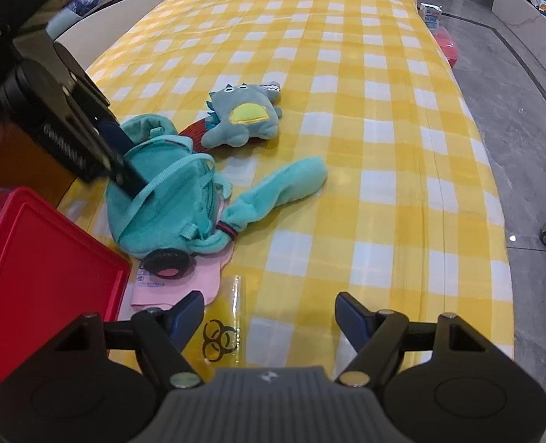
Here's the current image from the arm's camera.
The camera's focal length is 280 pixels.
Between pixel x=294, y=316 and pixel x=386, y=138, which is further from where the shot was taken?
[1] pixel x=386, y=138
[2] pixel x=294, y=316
1
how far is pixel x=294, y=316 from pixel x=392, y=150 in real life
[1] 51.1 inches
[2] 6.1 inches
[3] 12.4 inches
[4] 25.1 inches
2
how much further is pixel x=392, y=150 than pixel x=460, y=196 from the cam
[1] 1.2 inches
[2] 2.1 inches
1
